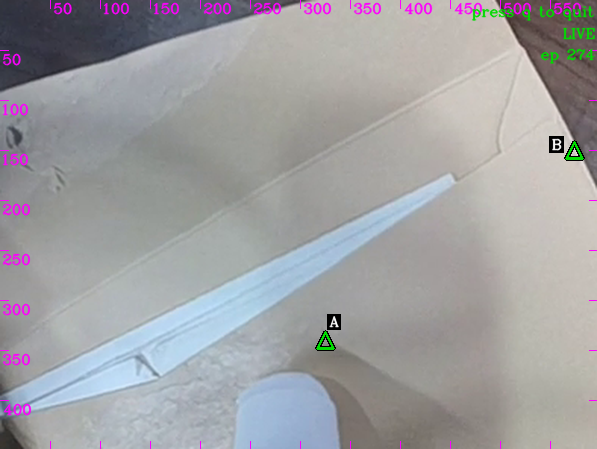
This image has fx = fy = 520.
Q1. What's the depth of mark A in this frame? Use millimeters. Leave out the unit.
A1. 109

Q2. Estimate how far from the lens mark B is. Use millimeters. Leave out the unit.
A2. 94

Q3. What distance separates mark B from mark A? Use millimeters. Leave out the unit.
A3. 67

